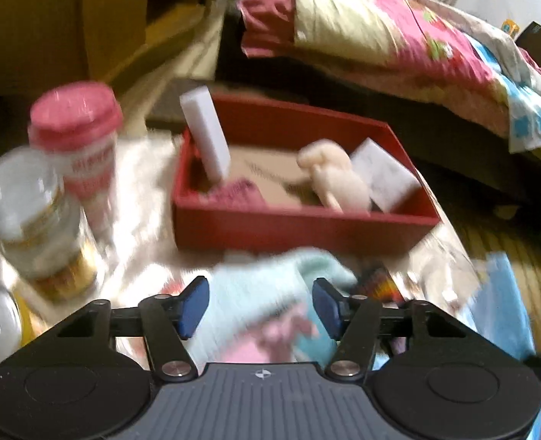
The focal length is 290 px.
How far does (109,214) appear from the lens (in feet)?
0.811

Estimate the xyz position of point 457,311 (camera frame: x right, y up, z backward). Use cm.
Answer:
(24.3, -11.9, -30.0)

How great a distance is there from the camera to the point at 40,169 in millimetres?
135

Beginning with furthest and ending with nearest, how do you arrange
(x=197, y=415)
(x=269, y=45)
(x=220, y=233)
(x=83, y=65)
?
(x=83, y=65) → (x=269, y=45) → (x=220, y=233) → (x=197, y=415)

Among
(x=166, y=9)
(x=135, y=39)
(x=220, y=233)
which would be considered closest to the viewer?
(x=220, y=233)

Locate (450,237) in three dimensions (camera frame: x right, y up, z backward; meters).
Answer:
(0.278, -0.028, -0.379)

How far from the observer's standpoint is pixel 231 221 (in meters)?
0.244

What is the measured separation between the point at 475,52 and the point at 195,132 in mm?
674

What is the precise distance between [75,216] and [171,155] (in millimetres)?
194

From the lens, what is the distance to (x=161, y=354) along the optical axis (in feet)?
0.209

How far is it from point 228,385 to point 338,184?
26.8 centimetres

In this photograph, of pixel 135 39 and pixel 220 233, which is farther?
pixel 135 39

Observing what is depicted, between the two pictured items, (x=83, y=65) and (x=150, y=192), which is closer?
(x=150, y=192)

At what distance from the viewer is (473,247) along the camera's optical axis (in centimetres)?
77.9

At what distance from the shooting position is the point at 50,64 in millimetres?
489

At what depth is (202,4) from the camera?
3.918 feet

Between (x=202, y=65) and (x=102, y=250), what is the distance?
0.995m

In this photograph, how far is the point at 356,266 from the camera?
0.311 m

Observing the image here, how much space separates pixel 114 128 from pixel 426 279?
0.375 meters

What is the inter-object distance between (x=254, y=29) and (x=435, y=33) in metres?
0.366

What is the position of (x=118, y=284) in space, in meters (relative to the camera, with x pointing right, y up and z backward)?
(-0.140, -0.060, -0.234)

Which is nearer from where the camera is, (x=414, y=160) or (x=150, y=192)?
(x=150, y=192)

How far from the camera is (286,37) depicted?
43.3 centimetres
